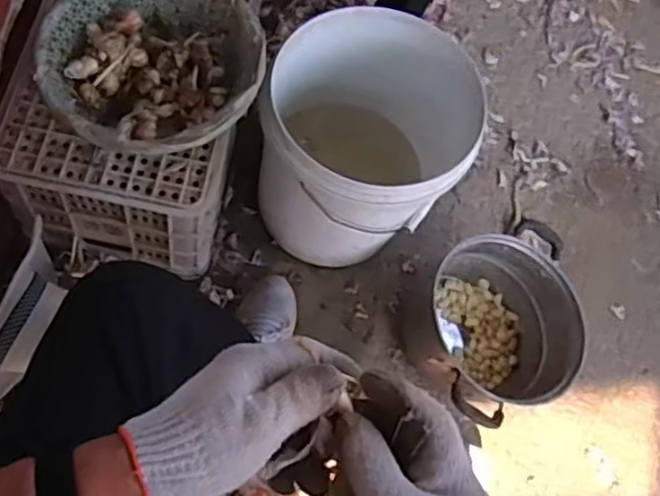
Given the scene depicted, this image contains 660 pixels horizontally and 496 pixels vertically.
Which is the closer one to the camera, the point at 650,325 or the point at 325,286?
the point at 325,286

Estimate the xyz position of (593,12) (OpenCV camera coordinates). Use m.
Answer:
(0.741, -0.690, 2.058)

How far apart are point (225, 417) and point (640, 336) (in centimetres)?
147.3

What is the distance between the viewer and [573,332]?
131.8 centimetres

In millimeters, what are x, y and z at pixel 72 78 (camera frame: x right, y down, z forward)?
(-420, -276, 995)

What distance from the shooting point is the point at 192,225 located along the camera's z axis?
1.073 m

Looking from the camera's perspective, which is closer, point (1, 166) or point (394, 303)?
point (1, 166)

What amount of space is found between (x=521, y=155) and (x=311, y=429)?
4.568 ft

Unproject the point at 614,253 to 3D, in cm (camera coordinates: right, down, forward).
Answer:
(64.9, 0.8, 170.8)

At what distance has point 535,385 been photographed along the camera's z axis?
1353 mm

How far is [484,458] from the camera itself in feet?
4.477

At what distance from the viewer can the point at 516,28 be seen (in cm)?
187.9

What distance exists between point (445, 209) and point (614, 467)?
618mm

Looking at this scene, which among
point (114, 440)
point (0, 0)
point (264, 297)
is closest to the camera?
point (114, 440)

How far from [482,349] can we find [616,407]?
341mm

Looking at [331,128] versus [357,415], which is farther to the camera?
[331,128]

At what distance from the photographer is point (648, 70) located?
205.8 centimetres

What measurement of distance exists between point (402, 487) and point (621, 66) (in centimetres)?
190.9

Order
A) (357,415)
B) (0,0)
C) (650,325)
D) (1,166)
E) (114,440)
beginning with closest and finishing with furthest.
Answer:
(114,440), (357,415), (0,0), (1,166), (650,325)

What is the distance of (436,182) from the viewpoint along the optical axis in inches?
39.19

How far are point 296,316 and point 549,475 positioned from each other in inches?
23.35

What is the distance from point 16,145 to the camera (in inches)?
39.62

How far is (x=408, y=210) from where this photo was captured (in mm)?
1165
